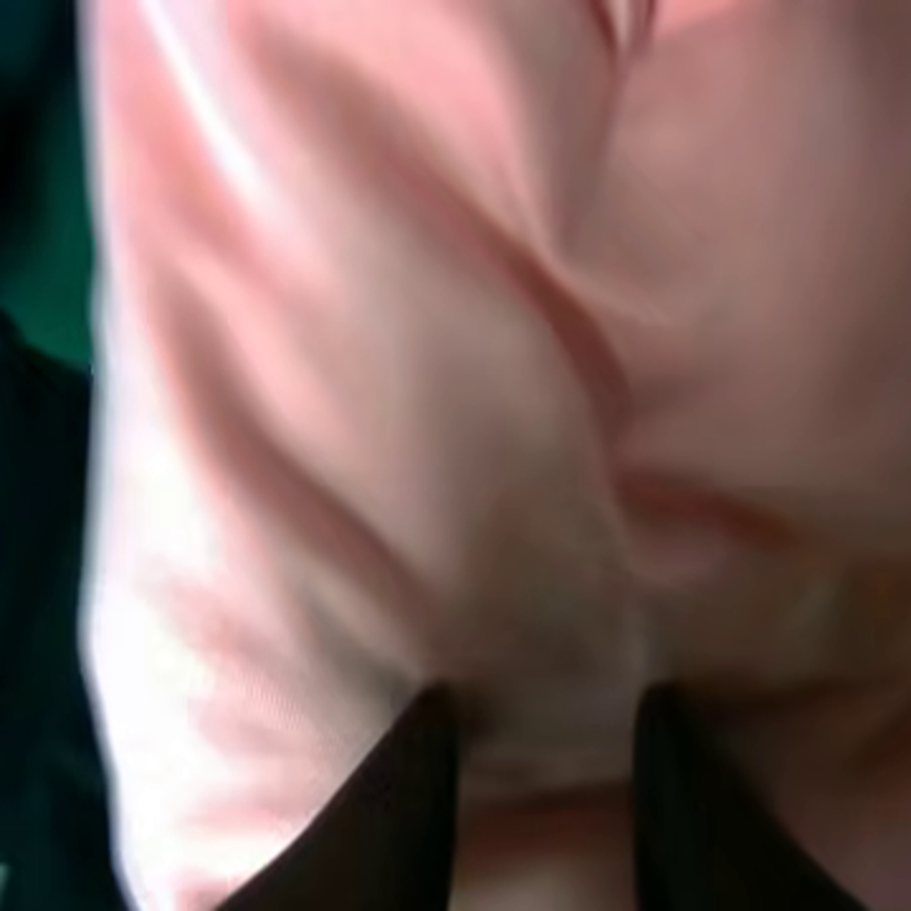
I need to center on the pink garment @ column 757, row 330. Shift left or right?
Right, that's it.
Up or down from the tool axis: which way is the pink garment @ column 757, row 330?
You'd move up.
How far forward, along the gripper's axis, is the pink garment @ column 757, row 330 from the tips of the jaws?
I'd say 1.4 cm.
